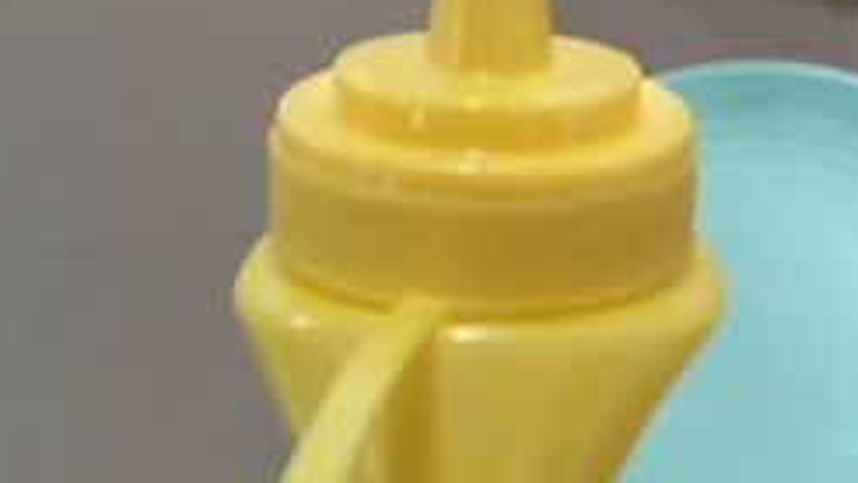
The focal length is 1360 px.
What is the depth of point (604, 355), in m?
0.12
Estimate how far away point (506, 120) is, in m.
0.12
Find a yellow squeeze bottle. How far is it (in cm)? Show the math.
Position in the image: (488, 169)
Edges: (256, 247), (653, 406)
Size in pixels = √((653 - 256)² + (406 - 247)²) = 428 px
Real size ≈ 4.1 cm
Depth = focal length × real size / size in pixels = 1360 × 4.1 / 428 = 13.0 cm
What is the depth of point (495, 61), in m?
0.13
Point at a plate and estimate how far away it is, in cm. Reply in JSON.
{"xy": [845, 407], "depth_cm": 38.9}
